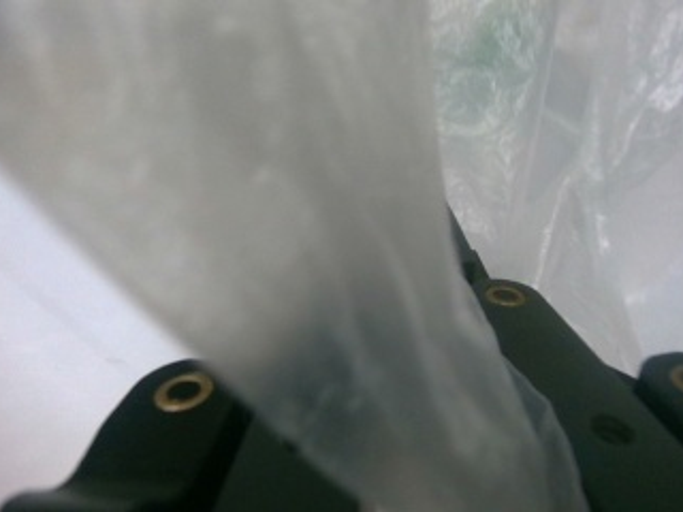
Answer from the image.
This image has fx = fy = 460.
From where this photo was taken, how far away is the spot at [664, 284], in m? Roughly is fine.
0.14

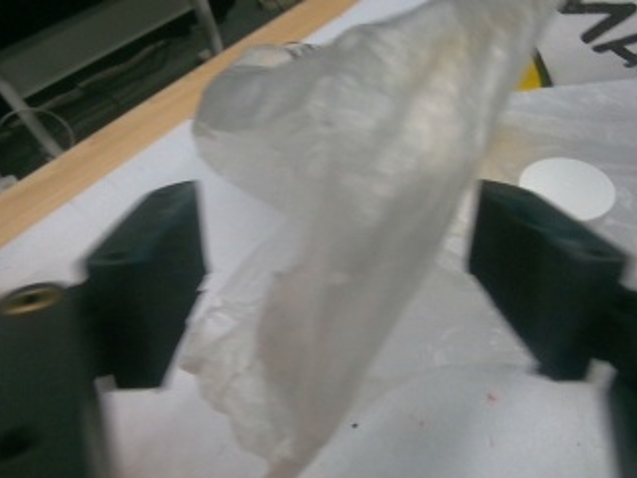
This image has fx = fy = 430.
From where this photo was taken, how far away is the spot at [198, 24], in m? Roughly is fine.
1.71

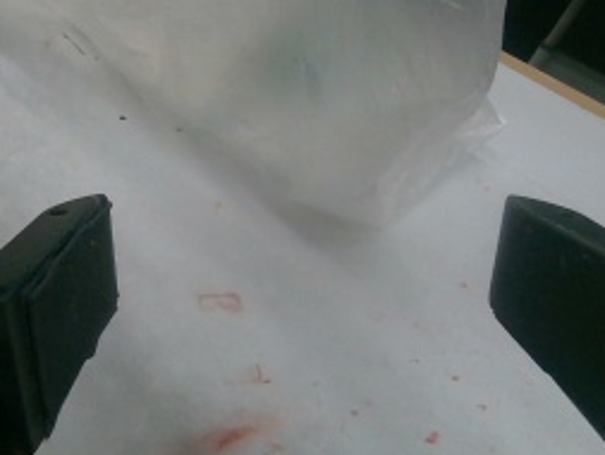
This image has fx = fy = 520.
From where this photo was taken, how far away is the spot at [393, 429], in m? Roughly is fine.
0.16

